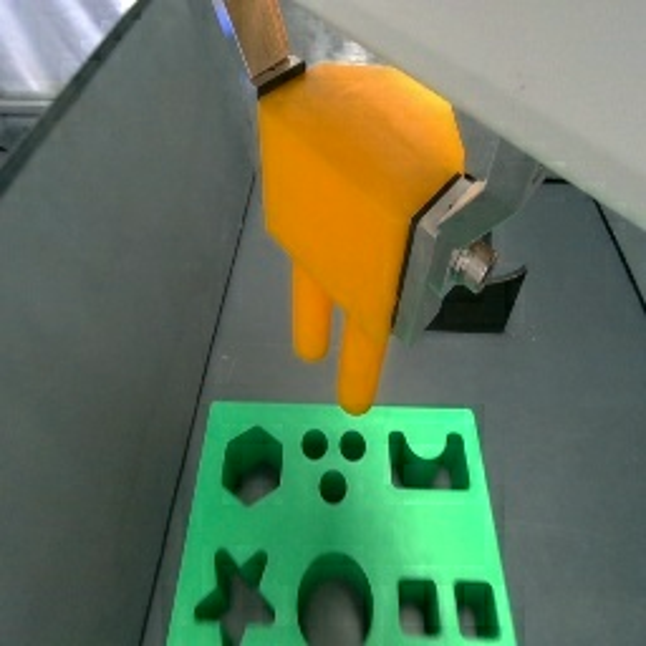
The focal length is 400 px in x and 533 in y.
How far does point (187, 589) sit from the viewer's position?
0.278 metres

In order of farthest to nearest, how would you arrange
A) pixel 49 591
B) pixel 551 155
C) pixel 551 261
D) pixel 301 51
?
pixel 301 51 > pixel 551 261 > pixel 49 591 > pixel 551 155

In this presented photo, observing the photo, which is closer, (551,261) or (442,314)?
(442,314)

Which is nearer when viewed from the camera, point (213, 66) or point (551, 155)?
point (551, 155)

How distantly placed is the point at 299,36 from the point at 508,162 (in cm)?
58.7

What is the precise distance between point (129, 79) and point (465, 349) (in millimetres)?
452

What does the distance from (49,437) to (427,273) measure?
0.302 metres

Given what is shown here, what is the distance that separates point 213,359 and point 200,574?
0.189 meters

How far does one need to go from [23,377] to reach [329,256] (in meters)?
0.274

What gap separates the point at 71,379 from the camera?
31.5cm

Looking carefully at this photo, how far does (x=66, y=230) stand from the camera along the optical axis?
34.8 cm

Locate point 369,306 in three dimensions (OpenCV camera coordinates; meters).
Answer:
(0.018, -0.005, 0.128)

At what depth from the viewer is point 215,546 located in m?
0.291

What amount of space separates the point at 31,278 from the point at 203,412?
0.567ft

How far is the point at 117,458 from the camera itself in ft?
1.066

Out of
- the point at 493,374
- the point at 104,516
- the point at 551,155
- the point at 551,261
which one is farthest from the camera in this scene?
the point at 551,261

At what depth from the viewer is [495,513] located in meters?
0.345

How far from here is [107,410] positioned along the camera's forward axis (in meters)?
0.329

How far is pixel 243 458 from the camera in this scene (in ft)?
1.170

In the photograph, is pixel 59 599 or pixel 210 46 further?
pixel 210 46

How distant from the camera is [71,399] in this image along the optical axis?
0.310m

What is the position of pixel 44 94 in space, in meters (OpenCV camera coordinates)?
(-0.585, -0.375, 0.844)

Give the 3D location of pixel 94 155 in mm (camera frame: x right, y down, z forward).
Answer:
(-221, -129, 393)
